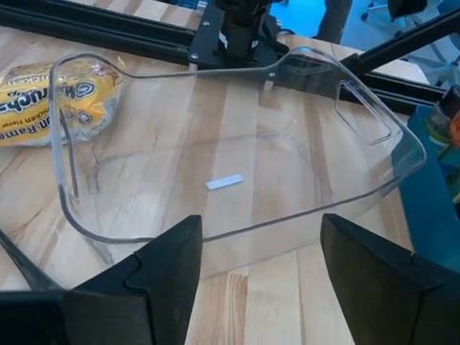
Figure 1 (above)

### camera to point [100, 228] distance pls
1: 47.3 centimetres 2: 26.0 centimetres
2

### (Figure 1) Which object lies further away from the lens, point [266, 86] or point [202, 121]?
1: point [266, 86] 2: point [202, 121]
1

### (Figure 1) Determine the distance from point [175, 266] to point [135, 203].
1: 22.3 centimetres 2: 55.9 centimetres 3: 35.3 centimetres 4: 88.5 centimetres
1

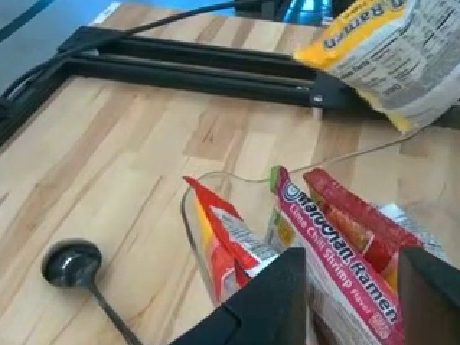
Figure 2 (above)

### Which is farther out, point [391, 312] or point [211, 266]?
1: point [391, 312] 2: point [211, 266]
2

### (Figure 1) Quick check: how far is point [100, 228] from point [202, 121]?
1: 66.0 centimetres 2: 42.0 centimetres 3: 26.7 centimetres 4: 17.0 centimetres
4

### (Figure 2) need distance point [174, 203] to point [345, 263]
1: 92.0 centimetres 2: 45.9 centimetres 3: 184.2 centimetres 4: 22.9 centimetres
4

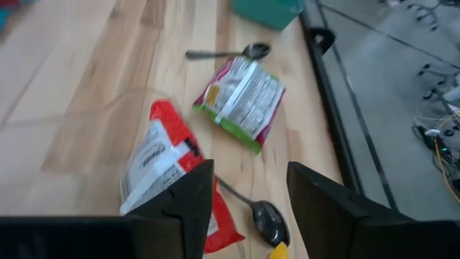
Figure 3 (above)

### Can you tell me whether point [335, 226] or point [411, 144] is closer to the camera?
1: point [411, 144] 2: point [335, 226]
2

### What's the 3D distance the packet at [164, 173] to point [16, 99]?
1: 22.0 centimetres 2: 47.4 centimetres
1

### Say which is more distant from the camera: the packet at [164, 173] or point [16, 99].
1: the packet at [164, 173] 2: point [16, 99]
2

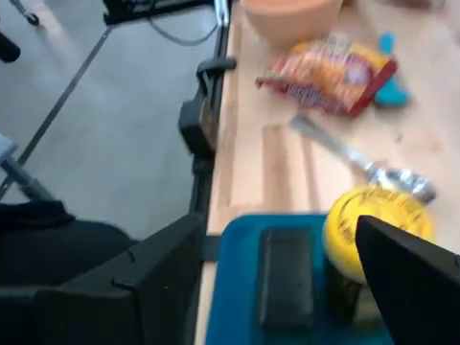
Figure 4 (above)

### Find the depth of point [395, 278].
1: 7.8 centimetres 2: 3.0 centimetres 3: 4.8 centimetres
1

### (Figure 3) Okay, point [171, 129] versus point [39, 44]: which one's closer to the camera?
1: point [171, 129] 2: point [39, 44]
1

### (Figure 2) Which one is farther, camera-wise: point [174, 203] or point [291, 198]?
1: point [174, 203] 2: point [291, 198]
1

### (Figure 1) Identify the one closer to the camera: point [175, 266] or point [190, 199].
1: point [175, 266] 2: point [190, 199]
1

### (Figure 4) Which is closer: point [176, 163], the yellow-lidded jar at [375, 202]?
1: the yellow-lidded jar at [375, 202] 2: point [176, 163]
1

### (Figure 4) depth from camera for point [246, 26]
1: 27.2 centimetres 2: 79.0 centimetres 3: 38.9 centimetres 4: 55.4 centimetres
4

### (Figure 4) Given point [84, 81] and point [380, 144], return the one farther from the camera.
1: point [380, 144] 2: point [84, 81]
2

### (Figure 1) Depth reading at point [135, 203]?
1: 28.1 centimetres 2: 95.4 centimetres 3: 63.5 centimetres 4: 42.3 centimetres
1

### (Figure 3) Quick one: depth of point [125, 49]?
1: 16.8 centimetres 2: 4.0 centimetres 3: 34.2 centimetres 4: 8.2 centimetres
3

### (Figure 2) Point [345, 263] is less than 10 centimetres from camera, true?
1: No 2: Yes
1

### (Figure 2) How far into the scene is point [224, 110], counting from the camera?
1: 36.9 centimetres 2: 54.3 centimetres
2

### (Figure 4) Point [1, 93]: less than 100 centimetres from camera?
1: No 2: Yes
1

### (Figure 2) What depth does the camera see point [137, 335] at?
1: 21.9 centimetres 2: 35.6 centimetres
2

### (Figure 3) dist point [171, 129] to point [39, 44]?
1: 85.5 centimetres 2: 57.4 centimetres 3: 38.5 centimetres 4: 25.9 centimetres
4

